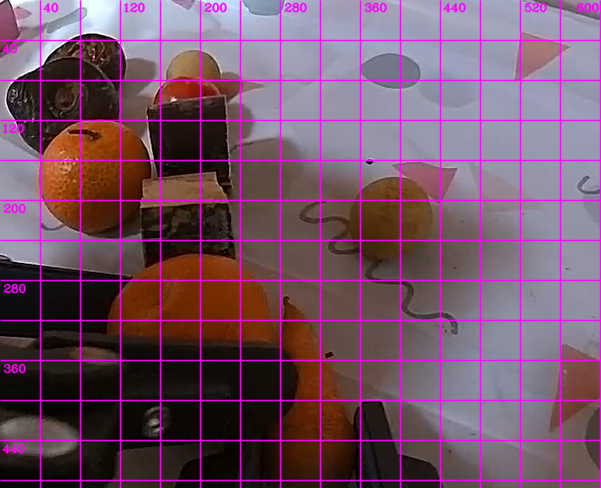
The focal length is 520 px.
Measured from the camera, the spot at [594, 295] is 15.5 centimetres away.
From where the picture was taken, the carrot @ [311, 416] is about 10.7 centimetres away.
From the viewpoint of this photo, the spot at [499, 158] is 20.7 centimetres away.
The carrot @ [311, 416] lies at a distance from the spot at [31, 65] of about 26.5 centimetres.
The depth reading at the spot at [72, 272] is 12.2 centimetres.
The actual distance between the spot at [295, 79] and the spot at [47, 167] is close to 13.2 centimetres.
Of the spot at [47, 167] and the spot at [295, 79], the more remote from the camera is the spot at [295, 79].
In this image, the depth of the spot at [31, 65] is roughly 26.2 centimetres.
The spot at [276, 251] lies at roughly 16.8 centimetres from the camera.
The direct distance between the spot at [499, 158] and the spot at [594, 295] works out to 7.6 centimetres.
